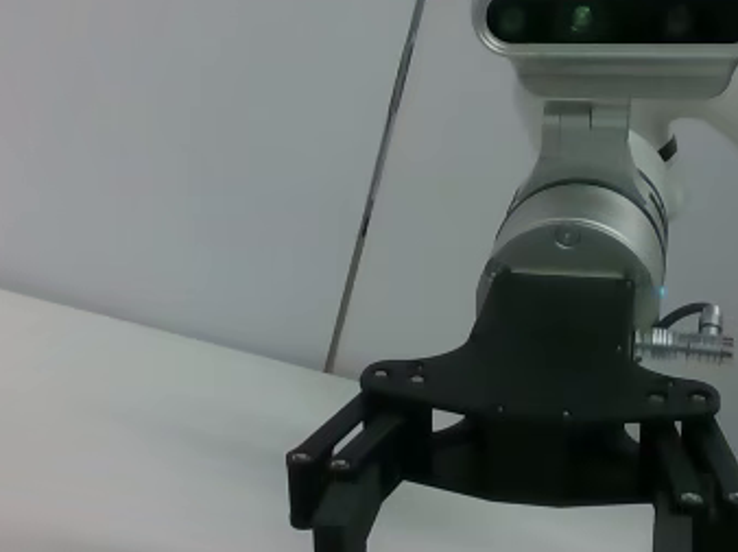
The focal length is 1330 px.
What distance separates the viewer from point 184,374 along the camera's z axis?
31.16 inches

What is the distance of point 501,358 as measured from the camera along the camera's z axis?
38.0cm

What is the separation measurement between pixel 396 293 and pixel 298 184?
0.095 m

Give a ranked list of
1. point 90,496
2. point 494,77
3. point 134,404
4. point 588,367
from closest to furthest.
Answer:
point 588,367 → point 90,496 → point 134,404 → point 494,77

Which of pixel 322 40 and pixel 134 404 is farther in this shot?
pixel 322 40

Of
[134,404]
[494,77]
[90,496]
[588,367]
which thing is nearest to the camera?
[588,367]

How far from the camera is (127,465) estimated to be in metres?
0.643

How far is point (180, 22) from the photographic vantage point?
2.750 feet

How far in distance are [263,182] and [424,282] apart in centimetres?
12.3

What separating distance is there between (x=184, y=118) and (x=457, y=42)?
0.589ft

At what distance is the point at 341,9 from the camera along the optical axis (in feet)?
2.724

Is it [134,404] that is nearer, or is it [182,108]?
[134,404]

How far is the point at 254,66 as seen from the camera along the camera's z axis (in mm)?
840

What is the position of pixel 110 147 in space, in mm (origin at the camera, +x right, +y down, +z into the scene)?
(-166, -83, 857)

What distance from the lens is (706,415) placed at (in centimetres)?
35.3

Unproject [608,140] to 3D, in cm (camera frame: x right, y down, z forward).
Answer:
(8.0, -4.5, 44.7)

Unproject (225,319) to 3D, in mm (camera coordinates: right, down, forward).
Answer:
(-94, 29, 871)

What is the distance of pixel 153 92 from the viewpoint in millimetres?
848

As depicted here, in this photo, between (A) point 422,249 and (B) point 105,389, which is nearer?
(B) point 105,389

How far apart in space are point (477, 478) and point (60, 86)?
22.15 inches

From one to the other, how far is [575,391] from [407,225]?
1.623 feet

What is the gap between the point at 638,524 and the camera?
28.89 inches

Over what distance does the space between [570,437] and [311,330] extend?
52.1 centimetres
